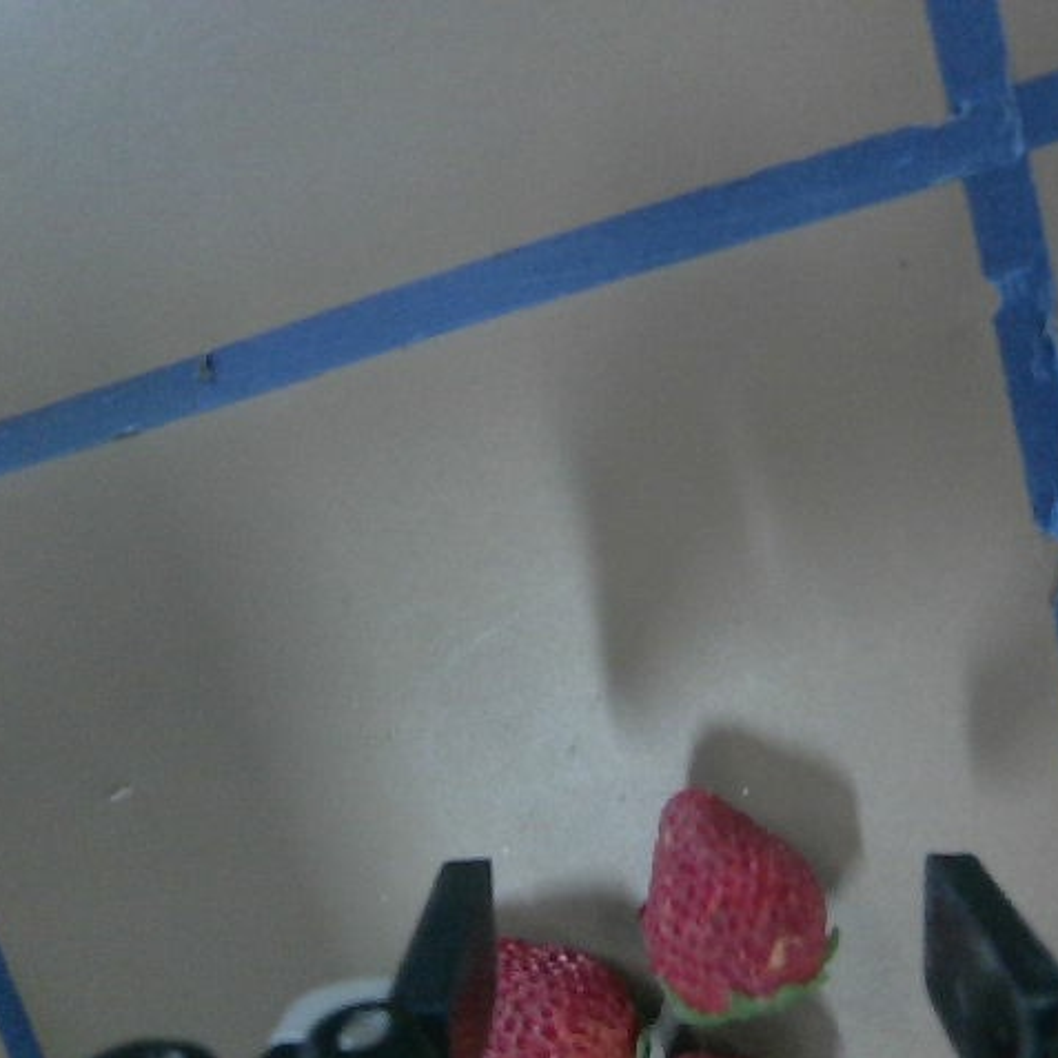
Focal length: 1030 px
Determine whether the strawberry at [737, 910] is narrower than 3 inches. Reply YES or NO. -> YES.
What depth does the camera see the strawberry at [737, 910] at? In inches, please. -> Looks like 6.4 inches.
